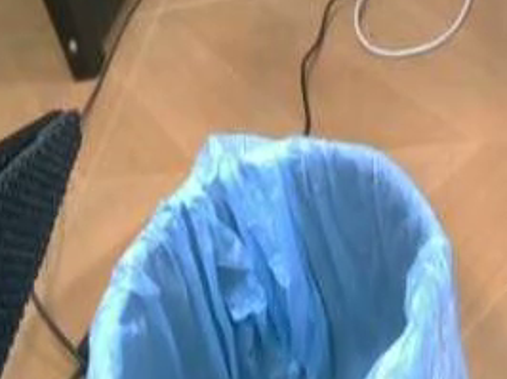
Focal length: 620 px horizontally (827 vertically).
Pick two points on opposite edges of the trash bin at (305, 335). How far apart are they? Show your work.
True size ~ 23.8 cm
Opposite edges: (92, 333), (458, 337)
Size in pixels = sqrt((458 - 92)**2 + (337 - 333)**2) = 366 px
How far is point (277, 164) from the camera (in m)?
0.48
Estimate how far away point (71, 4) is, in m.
1.06
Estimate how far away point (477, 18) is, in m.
0.95
